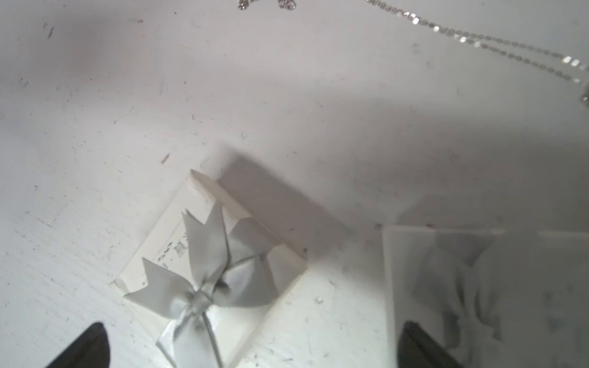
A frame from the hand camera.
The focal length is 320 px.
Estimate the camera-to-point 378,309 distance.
About 17.8 cm
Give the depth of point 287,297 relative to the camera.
About 18.6 cm
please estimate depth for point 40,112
About 23.1 cm
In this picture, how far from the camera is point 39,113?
About 23.1 cm
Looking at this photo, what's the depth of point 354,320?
About 17.9 cm
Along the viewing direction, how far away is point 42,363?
About 20.7 cm
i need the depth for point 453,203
About 17.7 cm
